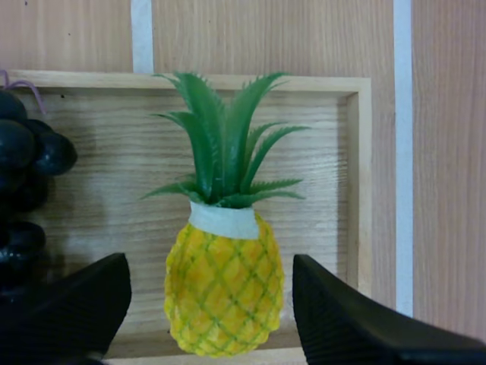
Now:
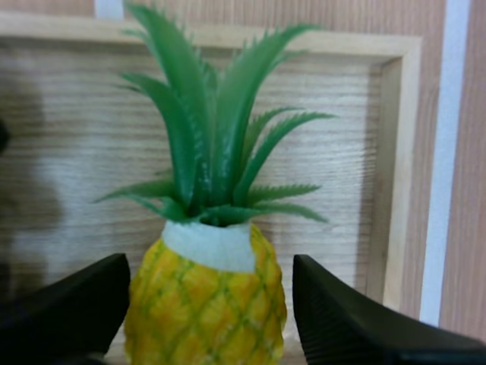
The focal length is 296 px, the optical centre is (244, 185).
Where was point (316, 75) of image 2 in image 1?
[296, 107]
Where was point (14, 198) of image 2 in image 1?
[70, 203]
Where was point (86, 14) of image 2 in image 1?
[126, 68]
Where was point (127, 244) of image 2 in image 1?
[155, 238]
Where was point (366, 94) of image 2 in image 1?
[336, 119]
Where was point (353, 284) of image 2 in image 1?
[336, 271]
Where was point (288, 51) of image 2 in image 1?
[274, 90]
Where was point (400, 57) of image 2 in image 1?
[357, 92]
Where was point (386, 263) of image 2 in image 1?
[358, 249]
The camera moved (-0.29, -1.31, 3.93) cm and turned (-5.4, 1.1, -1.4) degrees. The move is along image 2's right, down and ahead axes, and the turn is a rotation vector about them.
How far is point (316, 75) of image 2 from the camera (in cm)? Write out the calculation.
In image 1: (296, 107)
Lens distortion: small
With the camera's turn undone = (296, 107) rotated by (5.4, -1.1, 1.4) degrees = (294, 78)
Disparity in x = 294 − 316 = -22 px
Pixels from centre = 294 − 244 = 50 px
Depth = (focal length × move right − pixels from centre × move ahead) ÷ disparity = (296 × (-0.29) − 50 × 3.93) ÷ (-22) = (-85.84 − 196.5) ÷ (-22) = -282.34 ÷ (-22) = 12.8 cm
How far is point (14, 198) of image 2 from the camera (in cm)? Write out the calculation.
In image 1: (70, 203)
Lens distortion: small
With the camera's turn undone = (70, 203) rotated by (5.4, -1.1, 1.4) degrees = (62, 171)
Disparity in x = 62 − 14 = 48 px
Pixels from centre = 62 − 244 = -182 px
Depth = (focal length × move right − pixels from centre × move ahead) ÷ disparity = (296 × (-0.29) − (-182) × 3.93) ÷ 48 = (-85.84 − (-715.26)) ÷ 48 = 629.42 ÷ 48 = 13.1 cm
